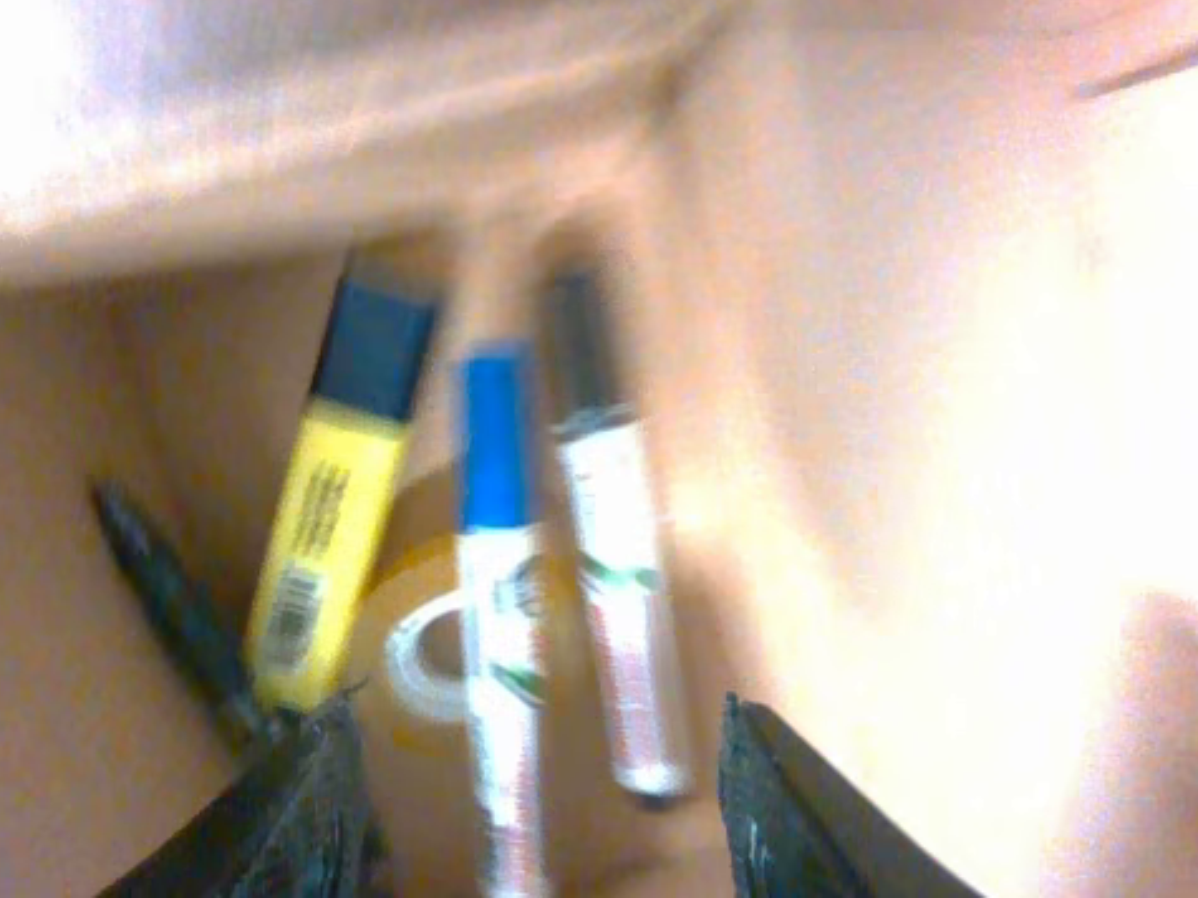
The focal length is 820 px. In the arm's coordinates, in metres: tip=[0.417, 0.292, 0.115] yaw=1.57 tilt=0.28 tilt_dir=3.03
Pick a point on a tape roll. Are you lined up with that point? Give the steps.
Tape roll: at (424, 652)
Going straight down, the gripper lands at: (535, 524)
Offset right in the image ≈ -0.028 m
Offset up in the image ≈ -0.038 m
Image right, in the arm's axes = (cos(yaw), sin(yaw)) = (cos(1.57), sin(1.57)) = (0.001, 1.000)
Image up, in the arm's axes = (-sin(yaw), cos(yaw)) = (-1.000, 0.001)
Move = offset right × image right + offset up × image up = -0.028 × (0.001, 1.000) + (-0.038) × (-1.000, 0.001) = (0.038, -0.028) m
New position = tip + move = (0.417, 0.292) + (0.038, -0.028) = (0.455, 0.264) m
Distance to move = √(0.038² + (-0.028)²) = 0.047 m
Lined up (within 0.02 m)? 0.047 ≥ 0.02, so no
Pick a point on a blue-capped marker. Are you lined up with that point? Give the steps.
Blue-capped marker: at (498, 624)
Going straight down, the gripper lands at: (535, 524)
Offset right in the image ≈ -0.009 m
Offset up in the image ≈ -0.023 m
Image right, in the arm's axes = (cos(yaw), sin(yaw)) = (cos(1.57), sin(1.57)) = (0.001, 1.000)
Image up, in the arm's axes = (-sin(yaw), cos(yaw)) = (-1.000, 0.001)
Move = offset right × image right + offset up × image up = -0.009 × (0.001, 1.000) + (-0.023) × (-1.000, 0.001) = (0.023, -0.009) m
New position = tip + move = (0.417, 0.292) + (0.023, -0.009) = (0.440, 0.283) m
Distance to move = √(0.023² + (-0.009)²) = 0.025 m
Lined up (within 0.02 m)? 0.025 ≥ 0.02, so no
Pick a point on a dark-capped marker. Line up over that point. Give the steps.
Dark-capped marker: at (619, 596)
Going straight down, the gripper lands at: (535, 524)
Offset right in the image ≈ 0.021 m
Offset up in the image ≈ -0.022 m
Image right, in the arm's axes = (cos(yaw), sin(yaw)) = (cos(1.57), sin(1.57)) = (0.001, 1.000)
Image up, in the arm's axes = (-sin(yaw), cos(yaw)) = (-1.000, 0.001)
Move = offset right × image right + offset up × image up = 0.021 × (0.001, 1.000) + (-0.022) × (-1.000, 0.001) = (0.022, 0.021) m
New position = tip + move = (0.417, 0.292) + (0.022, 0.021) = (0.439, 0.313) m
Distance to move = √(0.022² + 0.021²) = 0.030 m
Lined up to begin with (within 0.02 m)? 0.030 ≥ 0.02, so no
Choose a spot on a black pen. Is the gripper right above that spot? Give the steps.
Black pen: at (172, 609)
Going straight down, the gripper lands at: (535, 524)
Offset right in the image ≈ -0.085 m
Offset up in the image ≈ -0.020 m
Image right, in the arm's axes = (cos(yaw), sin(yaw)) = (cos(1.57), sin(1.57)) = (0.001, 1.000)
Image up, in the arm's axes = (-sin(yaw), cos(yaw)) = (-1.000, 0.001)
Move = offset right × image right + offset up × image up = -0.085 × (0.001, 1.000) + (-0.020) × (-1.000, 0.001) = (0.020, -0.085) m
New position = tip + move = (0.417, 0.292) + (0.020, -0.085) = (0.437, 0.207) m
Distance to move = √(0.020² + (-0.085)²) = 0.087 m
Lined up (within 0.02 m)? 0.087 ≥ 0.02, so no
